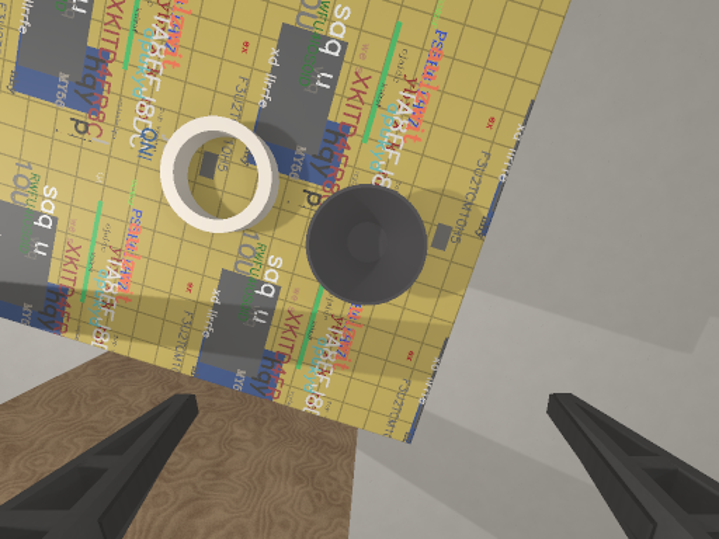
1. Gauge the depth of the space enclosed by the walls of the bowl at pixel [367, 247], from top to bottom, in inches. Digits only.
1.8
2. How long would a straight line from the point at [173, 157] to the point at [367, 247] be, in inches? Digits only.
7.4
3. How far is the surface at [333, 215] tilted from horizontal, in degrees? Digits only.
60
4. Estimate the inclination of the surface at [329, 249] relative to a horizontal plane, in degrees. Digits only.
58
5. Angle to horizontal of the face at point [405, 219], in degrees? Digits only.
60
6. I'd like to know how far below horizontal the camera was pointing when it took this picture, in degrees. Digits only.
81
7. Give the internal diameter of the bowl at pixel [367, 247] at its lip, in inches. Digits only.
3.7
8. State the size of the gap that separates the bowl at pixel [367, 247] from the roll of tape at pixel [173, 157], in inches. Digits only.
2.0
